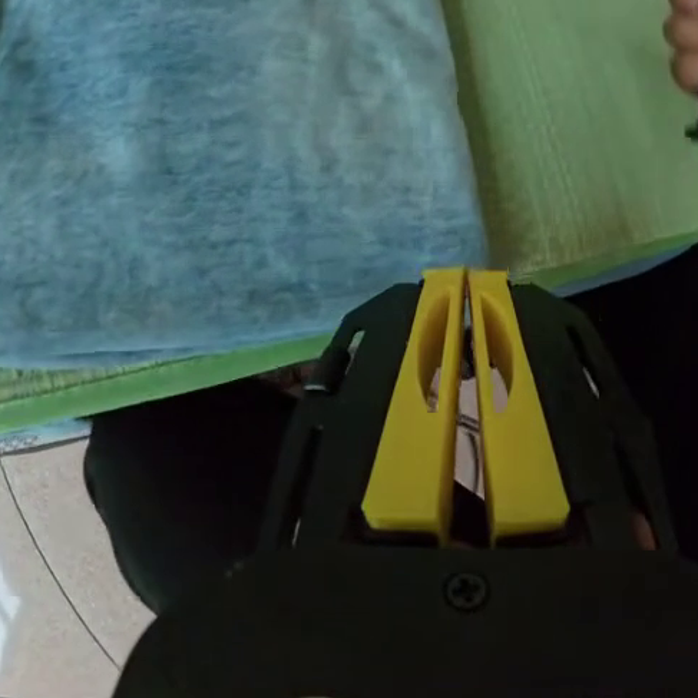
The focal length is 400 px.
(1) i need the depth for pixel (526, 625)
A. 1.8 inches
B. 0.8 inches
Solution: A
(2) Distance of pixel (396, 596) from the lens?
A. 3.9 inches
B. 13.4 inches
C. 7.2 inches
D. 2.1 inches
Solution: D
(3) Check whether the distance from the camera to pixel (541, 638) exceeds 0.89 inches.
A. Yes
B. No
Solution: A
(4) Quick one: depth of pixel (619, 638)?
A. 1.5 inches
B. 3.3 inches
C. 0.3 inches
D. 0.7 inches
Solution: A
